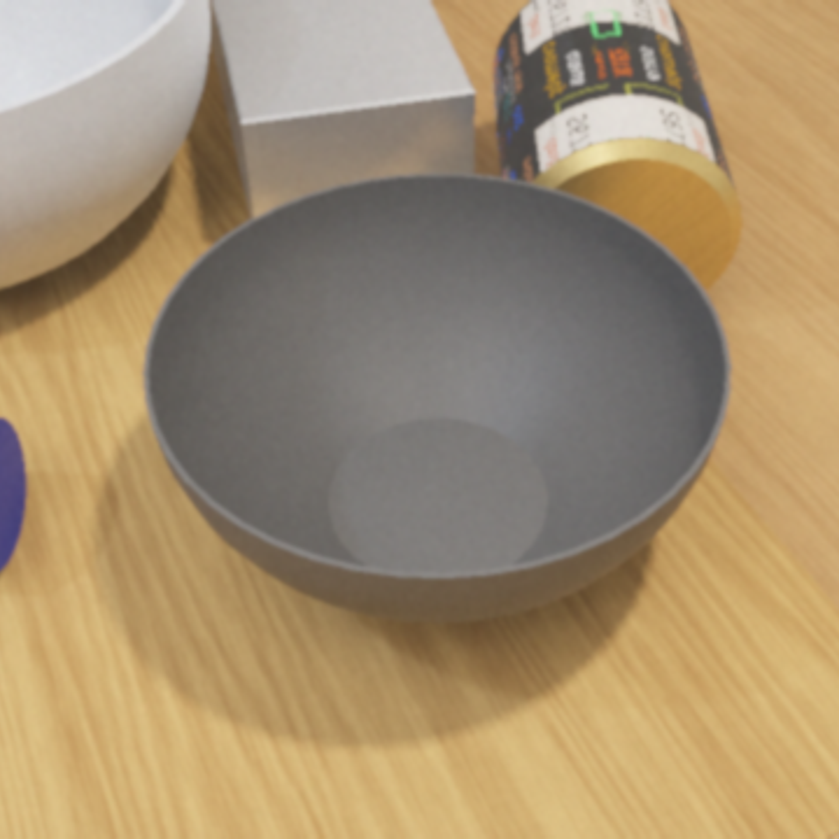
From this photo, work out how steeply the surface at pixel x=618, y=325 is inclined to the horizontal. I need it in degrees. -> 59°
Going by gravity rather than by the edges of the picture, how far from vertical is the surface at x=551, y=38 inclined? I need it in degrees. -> 58°
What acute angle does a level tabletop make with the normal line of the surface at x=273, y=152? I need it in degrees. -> 0°
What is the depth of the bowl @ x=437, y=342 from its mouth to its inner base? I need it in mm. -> 61 mm
